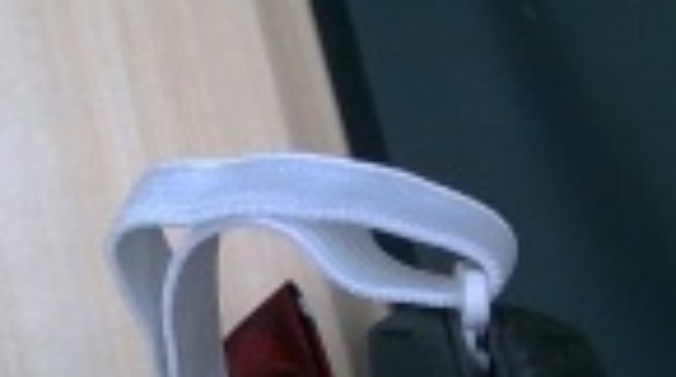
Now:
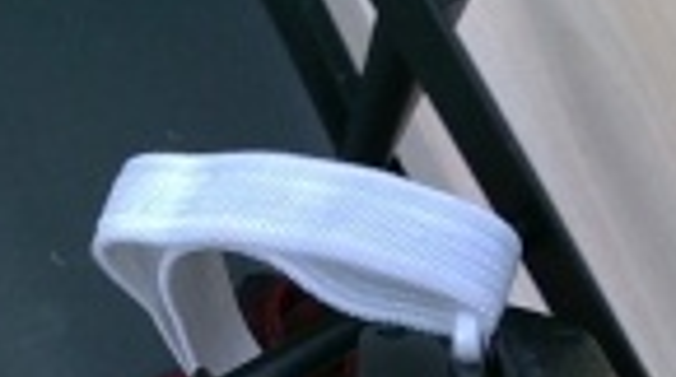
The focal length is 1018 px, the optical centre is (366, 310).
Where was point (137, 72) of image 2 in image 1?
out of view
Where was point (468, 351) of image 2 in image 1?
on the gripper
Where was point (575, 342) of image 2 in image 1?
on the gripper
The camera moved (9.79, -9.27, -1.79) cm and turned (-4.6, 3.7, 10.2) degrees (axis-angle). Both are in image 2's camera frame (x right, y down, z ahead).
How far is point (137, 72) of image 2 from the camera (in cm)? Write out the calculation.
Match in image 1: out of view, so can't triangulate
Depth by eye: about 29.2 cm
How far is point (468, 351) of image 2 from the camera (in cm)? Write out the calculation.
Match in image 1: it moves with the camera, so can't triangulate
Depth by eye: about 10.5 cm
